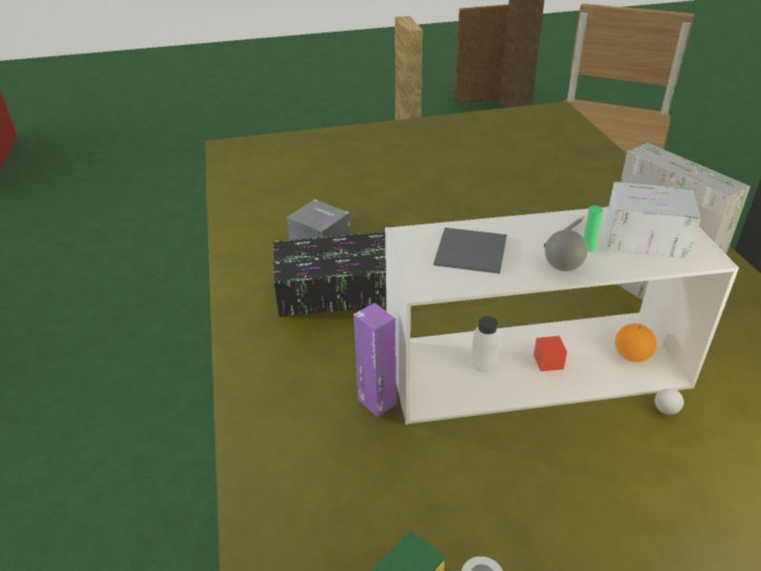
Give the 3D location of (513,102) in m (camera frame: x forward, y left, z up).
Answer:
(3.901, -0.760, 1.049)

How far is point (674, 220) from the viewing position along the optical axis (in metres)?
0.924

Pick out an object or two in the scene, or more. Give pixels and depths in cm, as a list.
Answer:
- box [318,222]: 135.9 cm

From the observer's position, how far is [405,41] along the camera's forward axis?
2.835 meters

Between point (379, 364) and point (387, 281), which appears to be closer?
point (379, 364)

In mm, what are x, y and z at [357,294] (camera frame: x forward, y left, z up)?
(1230, 42, -16)

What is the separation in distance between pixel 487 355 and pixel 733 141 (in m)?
3.149

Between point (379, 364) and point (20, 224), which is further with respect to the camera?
point (20, 224)

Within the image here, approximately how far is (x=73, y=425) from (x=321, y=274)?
1329mm

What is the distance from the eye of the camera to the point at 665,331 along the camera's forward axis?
1.138m

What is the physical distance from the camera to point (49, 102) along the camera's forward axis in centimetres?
418.7

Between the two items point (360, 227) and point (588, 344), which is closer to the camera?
point (588, 344)

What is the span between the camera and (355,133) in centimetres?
184.2

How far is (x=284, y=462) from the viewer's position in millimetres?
980

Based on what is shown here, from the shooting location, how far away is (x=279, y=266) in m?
1.227

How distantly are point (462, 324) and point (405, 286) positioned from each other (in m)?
0.323

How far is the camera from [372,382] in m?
1.006

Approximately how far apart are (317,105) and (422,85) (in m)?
0.706
